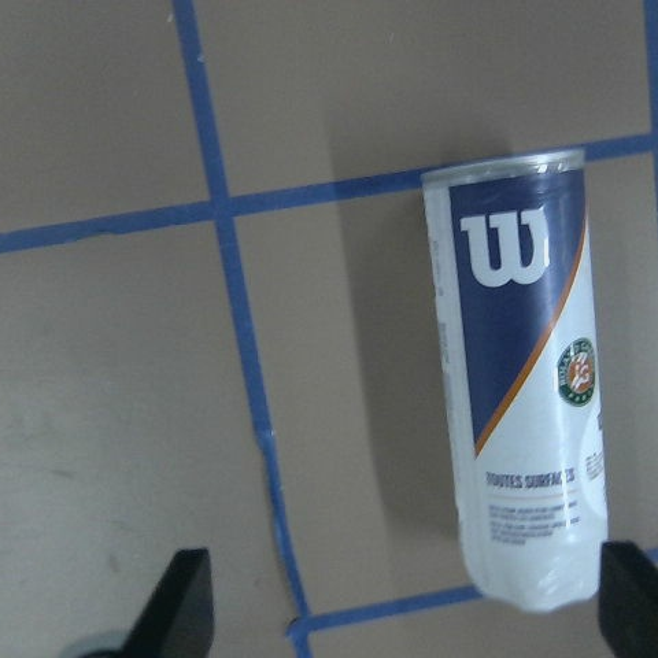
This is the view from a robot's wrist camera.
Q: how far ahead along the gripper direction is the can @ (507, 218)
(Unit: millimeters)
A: about 117 mm
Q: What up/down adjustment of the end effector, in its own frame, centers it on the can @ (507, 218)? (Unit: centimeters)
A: 9.3 cm up
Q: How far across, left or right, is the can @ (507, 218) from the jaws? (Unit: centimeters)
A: 5.2 cm to the right
